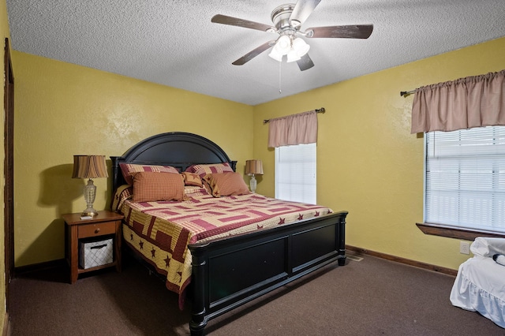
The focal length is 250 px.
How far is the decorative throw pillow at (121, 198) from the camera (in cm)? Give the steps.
Edges: (127, 184), (115, 212)
True size: about 35.9 cm
Size in the image = sqrt((127 - 115)^2 + (212 - 184)^2) = 30 px
Distance from the camera = focal length * true size / size in the image = 250 * 35.9 / 30 = 299.2 cm
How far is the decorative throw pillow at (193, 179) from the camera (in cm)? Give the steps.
Edges: (181, 173), (202, 187)
True size: about 35.0 cm
Size in the image = sqrt((202 - 181)^2 + (187 - 173)^2) = 25 px
Distance from the camera = focal length * true size / size in the image = 250 * 35.0 / 25 = 350.0 cm
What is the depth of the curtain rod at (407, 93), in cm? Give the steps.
Edges: (399, 94), (415, 92)
True size: about 18.6 cm
Size in the image = sqrt((415 - 399)^2 + (94 - 92)^2) = 16 px
Distance from the camera = focal length * true size / size in the image = 250 * 18.6 / 16 = 290.6 cm
